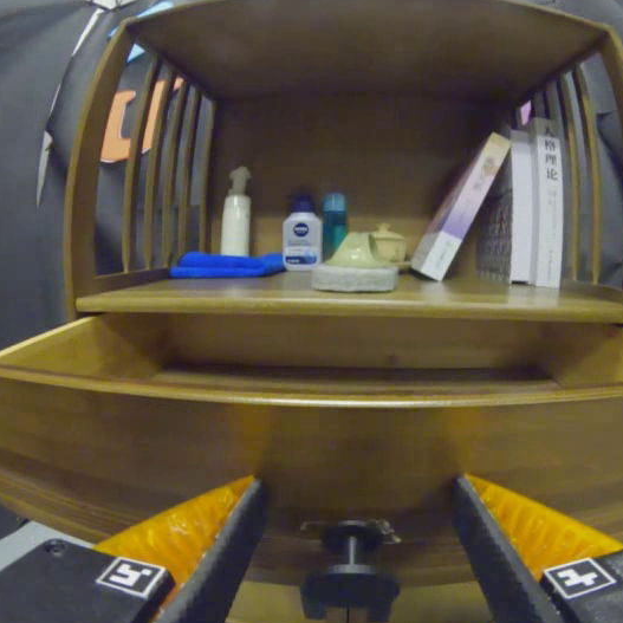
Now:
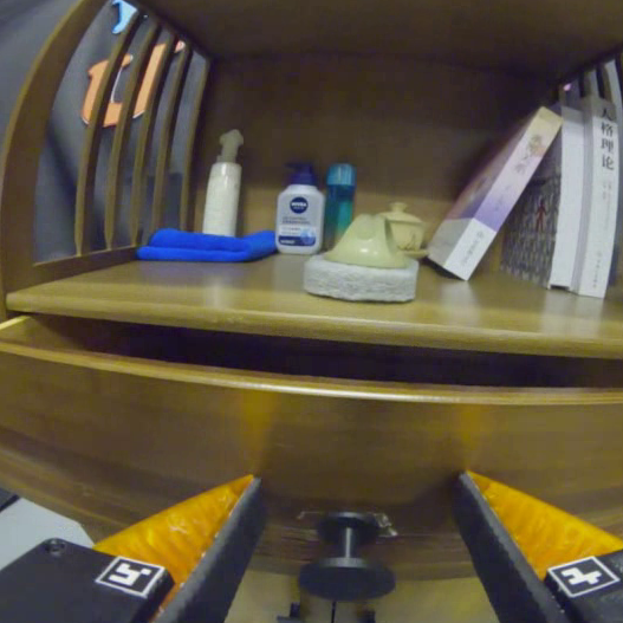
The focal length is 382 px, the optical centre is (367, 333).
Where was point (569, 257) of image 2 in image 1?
[525, 256]
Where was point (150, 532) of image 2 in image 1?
on the gripper
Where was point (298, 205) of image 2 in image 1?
[300, 229]
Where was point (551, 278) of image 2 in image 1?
[511, 275]
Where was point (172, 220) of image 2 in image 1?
[194, 246]
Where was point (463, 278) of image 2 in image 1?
[438, 279]
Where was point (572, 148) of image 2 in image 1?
[521, 165]
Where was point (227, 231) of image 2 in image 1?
[242, 252]
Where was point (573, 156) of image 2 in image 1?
[522, 172]
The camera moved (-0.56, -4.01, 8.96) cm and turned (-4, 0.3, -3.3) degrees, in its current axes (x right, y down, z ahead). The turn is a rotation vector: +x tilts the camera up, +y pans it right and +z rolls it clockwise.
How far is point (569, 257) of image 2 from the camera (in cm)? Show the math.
In image 1: (525, 256)
Lens distortion: too large to triangulate
Depth: about 35.8 cm
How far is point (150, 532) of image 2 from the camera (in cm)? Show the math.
In image 1: it moves with the camera, so can't triangulate
Depth: about 8.7 cm
